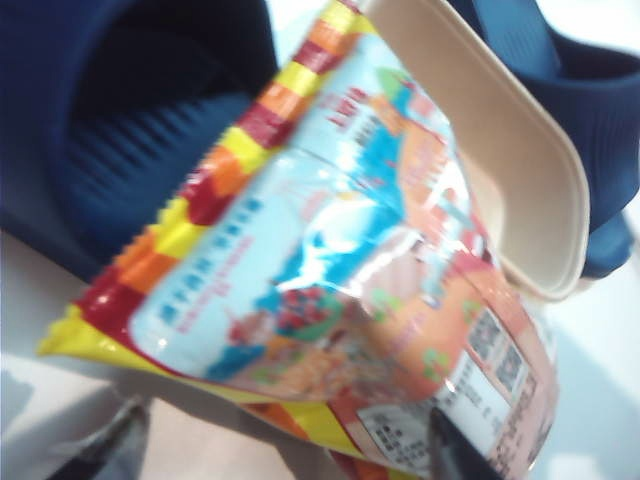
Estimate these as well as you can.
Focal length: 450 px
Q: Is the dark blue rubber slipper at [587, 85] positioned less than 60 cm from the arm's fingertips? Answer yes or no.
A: yes
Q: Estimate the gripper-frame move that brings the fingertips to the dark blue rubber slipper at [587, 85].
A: 16.1 cm to the right, 2.9 cm up, 21.9 cm forward
